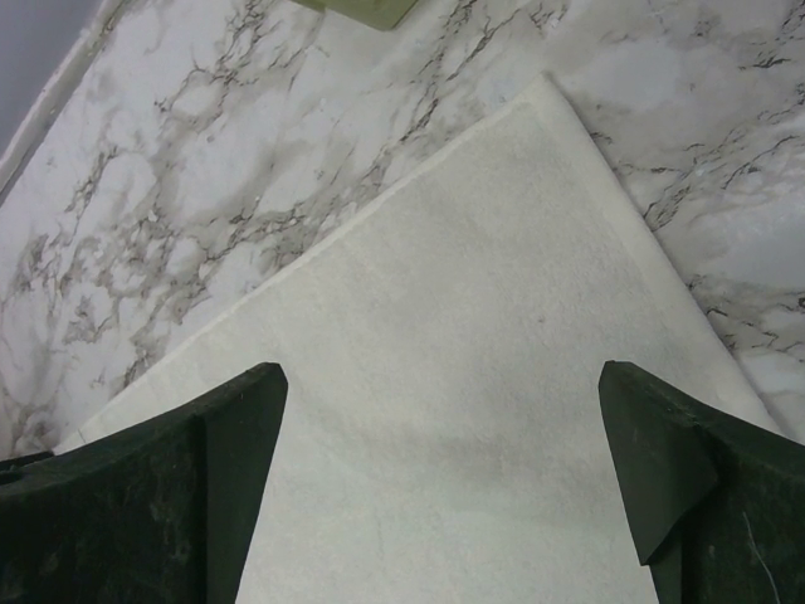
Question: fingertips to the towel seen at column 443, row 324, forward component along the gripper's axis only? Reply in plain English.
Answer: I'd say 9.8 cm.

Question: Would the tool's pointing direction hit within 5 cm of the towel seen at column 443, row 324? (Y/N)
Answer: N.

